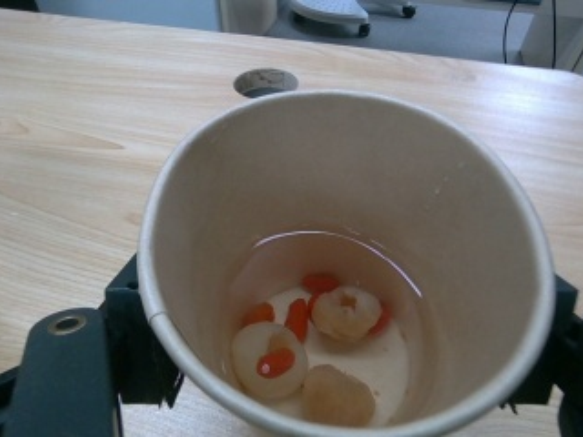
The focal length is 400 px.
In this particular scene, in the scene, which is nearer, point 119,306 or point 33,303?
point 119,306

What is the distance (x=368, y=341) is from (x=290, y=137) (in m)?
0.075

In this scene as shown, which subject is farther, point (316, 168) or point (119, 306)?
point (316, 168)

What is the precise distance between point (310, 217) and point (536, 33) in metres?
1.585

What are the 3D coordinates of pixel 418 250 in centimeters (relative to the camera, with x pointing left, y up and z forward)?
(-3.6, -0.9, 11.4)

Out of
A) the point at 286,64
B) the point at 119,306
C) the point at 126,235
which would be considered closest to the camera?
the point at 119,306

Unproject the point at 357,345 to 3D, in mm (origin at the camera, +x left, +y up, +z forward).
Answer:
(-22, -43, 133)

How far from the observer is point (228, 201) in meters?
0.103

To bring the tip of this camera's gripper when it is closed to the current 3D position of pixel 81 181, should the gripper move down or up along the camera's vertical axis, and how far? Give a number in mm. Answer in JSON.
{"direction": "up", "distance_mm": 28}

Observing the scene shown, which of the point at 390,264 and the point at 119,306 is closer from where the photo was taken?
the point at 119,306

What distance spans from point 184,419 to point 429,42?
191.3 cm

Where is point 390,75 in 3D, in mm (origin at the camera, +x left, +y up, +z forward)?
(-79, 114, 316)

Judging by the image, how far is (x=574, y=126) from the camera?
26.9cm

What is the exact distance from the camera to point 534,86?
307 millimetres

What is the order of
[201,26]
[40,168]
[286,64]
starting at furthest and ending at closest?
[201,26], [286,64], [40,168]

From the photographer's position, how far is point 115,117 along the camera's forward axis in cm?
27.3

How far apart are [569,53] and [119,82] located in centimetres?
137.3

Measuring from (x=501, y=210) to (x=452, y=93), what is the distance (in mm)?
249

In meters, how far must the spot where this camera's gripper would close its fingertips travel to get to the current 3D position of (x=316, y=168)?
0.021

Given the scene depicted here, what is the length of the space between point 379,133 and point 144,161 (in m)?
0.179

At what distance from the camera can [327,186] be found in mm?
121

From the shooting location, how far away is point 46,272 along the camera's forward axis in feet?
0.597

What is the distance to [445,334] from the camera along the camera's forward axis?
98 millimetres

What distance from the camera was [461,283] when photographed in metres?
0.093

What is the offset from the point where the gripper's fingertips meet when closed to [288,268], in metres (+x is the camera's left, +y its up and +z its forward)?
(0.008, -0.012, 0.033)

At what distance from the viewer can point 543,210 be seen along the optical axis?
21.3 cm

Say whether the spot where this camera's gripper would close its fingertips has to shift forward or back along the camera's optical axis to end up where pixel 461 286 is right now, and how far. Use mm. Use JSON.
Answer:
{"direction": "back", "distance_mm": 20}
